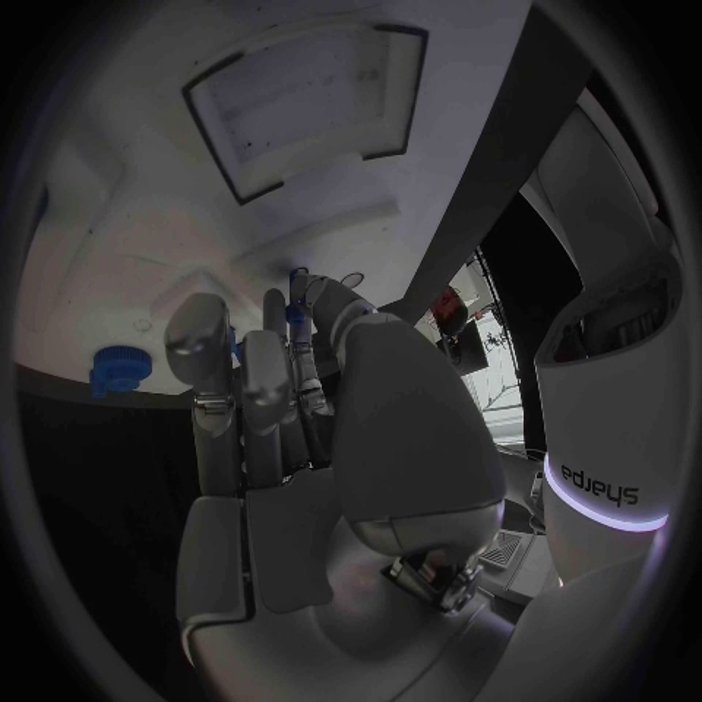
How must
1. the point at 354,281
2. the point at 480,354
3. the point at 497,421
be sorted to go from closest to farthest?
the point at 354,281
the point at 480,354
the point at 497,421

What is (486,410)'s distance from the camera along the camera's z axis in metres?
2.91

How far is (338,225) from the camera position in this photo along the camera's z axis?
10.7 cm

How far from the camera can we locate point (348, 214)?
0.11 m

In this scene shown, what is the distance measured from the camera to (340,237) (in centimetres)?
11.5

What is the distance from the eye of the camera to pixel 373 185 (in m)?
0.09

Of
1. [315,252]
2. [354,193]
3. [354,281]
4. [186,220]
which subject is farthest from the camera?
[354,281]

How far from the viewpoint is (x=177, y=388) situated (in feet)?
0.77

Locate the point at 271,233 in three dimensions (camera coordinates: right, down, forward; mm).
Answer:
(-42, -53, 99)

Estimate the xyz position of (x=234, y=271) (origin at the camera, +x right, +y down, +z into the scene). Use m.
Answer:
(-0.069, -0.039, 0.109)

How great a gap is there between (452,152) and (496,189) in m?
0.08

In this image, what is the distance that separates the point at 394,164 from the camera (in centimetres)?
8.4

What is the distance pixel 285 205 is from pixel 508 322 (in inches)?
50.28

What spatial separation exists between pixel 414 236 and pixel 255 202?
4.81 inches

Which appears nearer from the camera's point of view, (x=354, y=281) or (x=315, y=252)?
(x=315, y=252)

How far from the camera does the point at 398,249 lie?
0.509 ft

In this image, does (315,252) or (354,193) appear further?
(315,252)

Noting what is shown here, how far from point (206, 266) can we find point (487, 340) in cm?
366.5

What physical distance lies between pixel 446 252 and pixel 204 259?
226 millimetres

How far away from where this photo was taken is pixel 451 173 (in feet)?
0.31

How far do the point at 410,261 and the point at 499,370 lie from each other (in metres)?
3.50

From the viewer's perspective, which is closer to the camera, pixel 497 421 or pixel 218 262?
pixel 218 262

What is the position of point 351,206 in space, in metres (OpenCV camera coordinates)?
(0.004, -0.066, 0.103)
